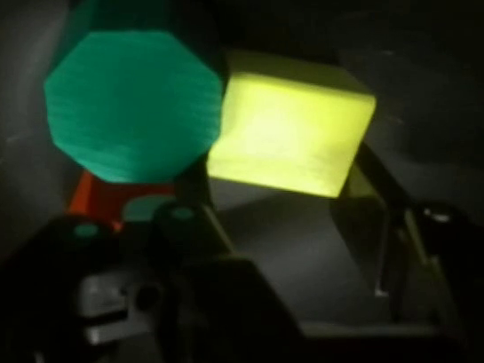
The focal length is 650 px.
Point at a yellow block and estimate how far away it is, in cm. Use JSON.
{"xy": [289, 137], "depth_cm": 15.4}
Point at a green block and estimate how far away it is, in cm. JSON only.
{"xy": [134, 105], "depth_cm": 13.8}
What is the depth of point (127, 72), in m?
0.134
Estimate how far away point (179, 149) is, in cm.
14.6
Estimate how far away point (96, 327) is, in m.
0.118
